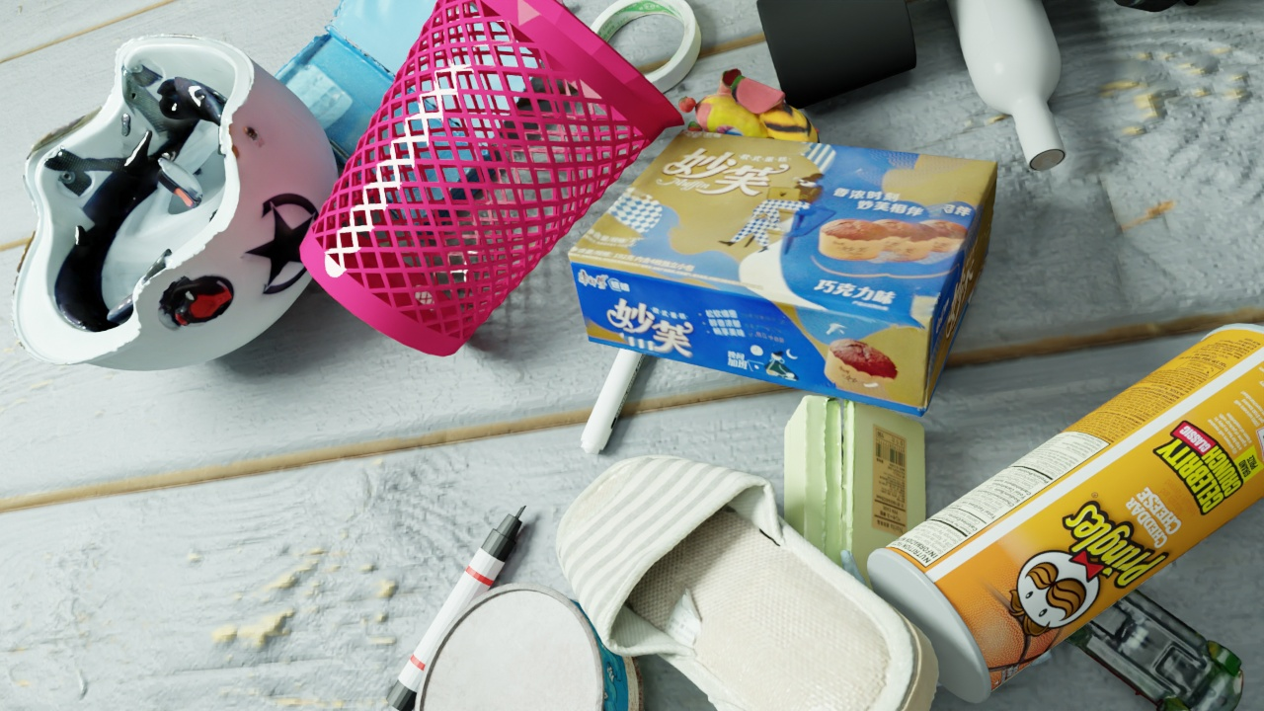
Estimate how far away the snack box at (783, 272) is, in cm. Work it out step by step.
Edges: (580, 237), (961, 321)
True span ≈ 22.9 cm
Span in pixels = √((961 − 580)² + (321 − 237)²) = 390 px
Focal length ≈ 910 px
Distance from the camera = focal length × true span / span in pixels = 910 × 22.9 / 390 = 53.4 cm
